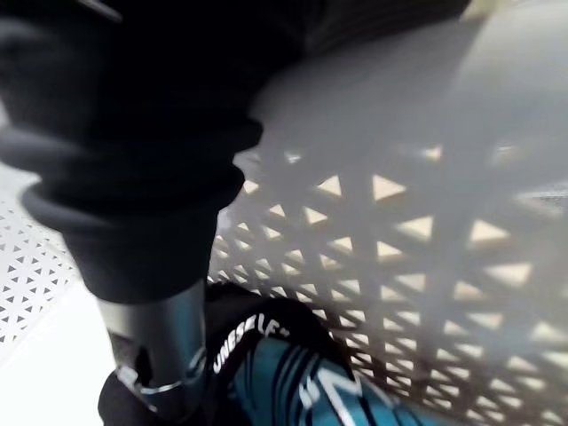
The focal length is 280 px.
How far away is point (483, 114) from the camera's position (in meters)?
0.07

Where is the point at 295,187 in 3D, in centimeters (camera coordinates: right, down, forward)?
(0.9, -1.4, 10.1)

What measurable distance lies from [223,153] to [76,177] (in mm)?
32

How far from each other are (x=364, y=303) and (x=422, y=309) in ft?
0.08

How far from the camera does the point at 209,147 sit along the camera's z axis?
6.8 centimetres

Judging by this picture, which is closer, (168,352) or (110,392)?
(168,352)

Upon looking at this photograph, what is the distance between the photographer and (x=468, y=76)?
0.06 m

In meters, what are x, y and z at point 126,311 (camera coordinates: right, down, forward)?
(-0.041, 0.024, 0.080)

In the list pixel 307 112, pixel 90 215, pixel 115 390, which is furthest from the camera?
pixel 115 390

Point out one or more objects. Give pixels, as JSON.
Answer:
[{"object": "basket wall", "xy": [399, 231]}]

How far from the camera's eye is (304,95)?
0.08 m

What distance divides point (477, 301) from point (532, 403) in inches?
2.97

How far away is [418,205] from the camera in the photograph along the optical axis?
89mm

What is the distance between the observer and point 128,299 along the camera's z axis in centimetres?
7.7

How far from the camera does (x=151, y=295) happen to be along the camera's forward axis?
0.255 feet

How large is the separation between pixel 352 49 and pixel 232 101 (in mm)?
33

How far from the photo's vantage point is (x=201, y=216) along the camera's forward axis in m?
0.07

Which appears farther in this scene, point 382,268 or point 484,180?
point 382,268
